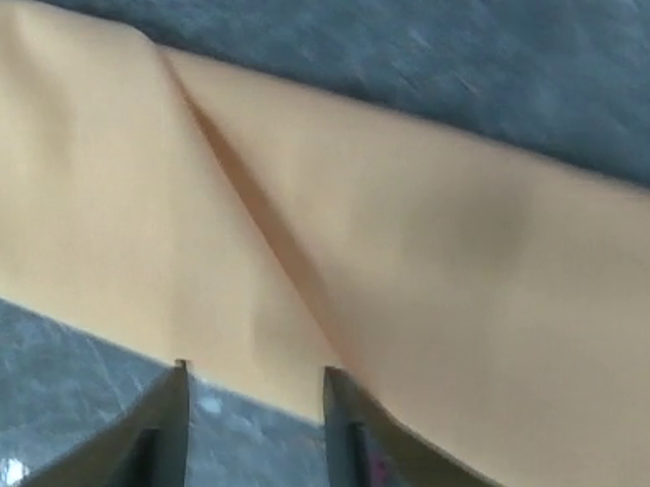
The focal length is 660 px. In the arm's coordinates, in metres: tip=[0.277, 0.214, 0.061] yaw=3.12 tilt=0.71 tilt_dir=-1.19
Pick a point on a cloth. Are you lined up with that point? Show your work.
Cloth: at (582, 333)
Spot straight below the gripper: (290, 348)
Offset right in the picture ≈ 0.071 m
Offset up in the picture ≈ 0.009 m
Picture right, in the arm's axes = (cos(yaw), sin(yaw)) = (cos(3.12), sin(3.12)) = (-1.000, 0.022)
Picture up, in the arm's axes = (-sin(yaw), cos(yaw)) = (-0.022, -1.000)
Move = offset right · picture right + offset up · picture up = 0.071 · (-1.000, 0.022) + 0.009 · (-0.022, -1.000) = (-0.071, -0.007) m
Goal = tip + move = (0.277, 0.214) + (-0.071, -0.007) = (0.206, 0.207) m
Length of the move = √((-0.071)² + (-0.007)²) = 0.071 m
Lined up (within 0.02 m)? 0.071 ≥ 0.02, so no
